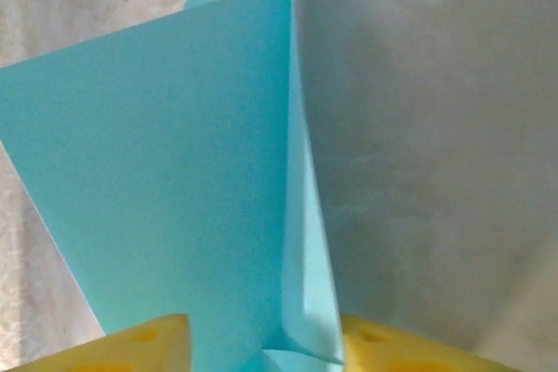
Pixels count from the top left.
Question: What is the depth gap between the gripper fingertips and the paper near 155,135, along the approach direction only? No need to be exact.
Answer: 32 millimeters

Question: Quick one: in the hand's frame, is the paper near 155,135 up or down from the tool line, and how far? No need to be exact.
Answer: 35 millimeters up

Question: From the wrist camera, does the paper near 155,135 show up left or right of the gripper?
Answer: left

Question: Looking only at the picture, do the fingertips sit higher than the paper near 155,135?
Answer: no

